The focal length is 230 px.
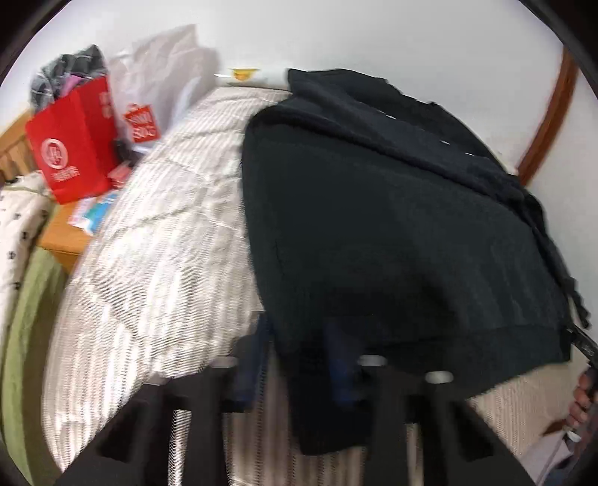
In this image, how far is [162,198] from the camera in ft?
0.56

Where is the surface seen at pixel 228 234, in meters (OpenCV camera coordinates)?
(-0.049, -0.018, 0.160)

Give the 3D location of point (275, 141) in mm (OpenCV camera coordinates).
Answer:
(-20, -111, 196)

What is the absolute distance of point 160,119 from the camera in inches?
13.45

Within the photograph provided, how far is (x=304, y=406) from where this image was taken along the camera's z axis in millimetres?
97

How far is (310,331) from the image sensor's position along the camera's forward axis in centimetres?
11.6

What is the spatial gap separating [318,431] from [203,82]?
56.9 cm

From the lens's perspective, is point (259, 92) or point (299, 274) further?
point (259, 92)

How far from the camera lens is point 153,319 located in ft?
0.38

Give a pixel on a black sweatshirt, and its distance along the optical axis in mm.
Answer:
(392,224), 163 mm

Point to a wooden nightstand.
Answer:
(60, 239)

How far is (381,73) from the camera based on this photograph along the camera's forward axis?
37.3cm

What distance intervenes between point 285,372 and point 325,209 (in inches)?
4.36

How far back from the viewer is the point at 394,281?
0.455 feet

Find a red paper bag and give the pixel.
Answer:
[75,142]

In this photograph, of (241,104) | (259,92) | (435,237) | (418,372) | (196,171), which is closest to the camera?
(418,372)

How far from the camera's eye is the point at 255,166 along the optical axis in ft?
0.57

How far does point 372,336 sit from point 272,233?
87 millimetres

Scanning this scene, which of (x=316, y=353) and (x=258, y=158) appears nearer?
(x=316, y=353)

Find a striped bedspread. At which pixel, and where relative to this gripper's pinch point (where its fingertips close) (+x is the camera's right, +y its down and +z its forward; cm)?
[157,243], offset (-10.0, -4.6, 1.4)

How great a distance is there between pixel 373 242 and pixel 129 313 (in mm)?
169
